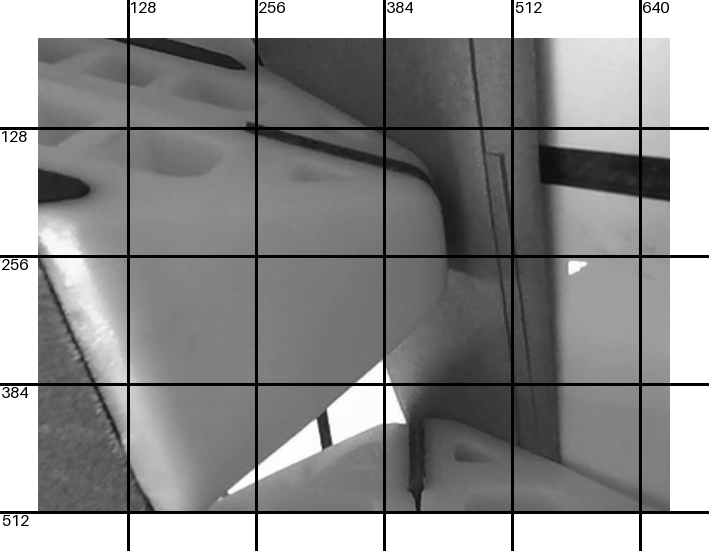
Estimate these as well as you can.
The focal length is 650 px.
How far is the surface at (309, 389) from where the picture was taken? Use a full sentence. The camera's distance to the surface at (309, 389) comes out to 6.7cm.
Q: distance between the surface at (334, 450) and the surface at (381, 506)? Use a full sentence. Going straight from the surface at (334, 450) to the surface at (381, 506) covers 1.4cm.
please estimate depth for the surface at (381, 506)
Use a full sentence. The distance between the lens and the surface at (381, 506) is 7.0cm.
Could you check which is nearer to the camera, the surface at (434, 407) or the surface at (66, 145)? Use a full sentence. Of the surface at (434, 407) and the surface at (66, 145), the one in front from the camera's view is the surface at (66, 145).
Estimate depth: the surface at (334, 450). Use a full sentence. The depth at the surface at (334, 450) is 8.3cm.
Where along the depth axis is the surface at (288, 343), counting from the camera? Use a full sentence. Looking through the camera, the surface at (288, 343) is about 6.4cm away.
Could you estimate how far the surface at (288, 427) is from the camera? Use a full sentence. The camera sees the surface at (288, 427) at a depth of 6.8cm.
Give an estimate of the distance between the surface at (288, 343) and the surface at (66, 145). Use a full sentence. In the real scene, the surface at (288, 343) and the surface at (66, 145) are separated by 2.7cm, point to point.
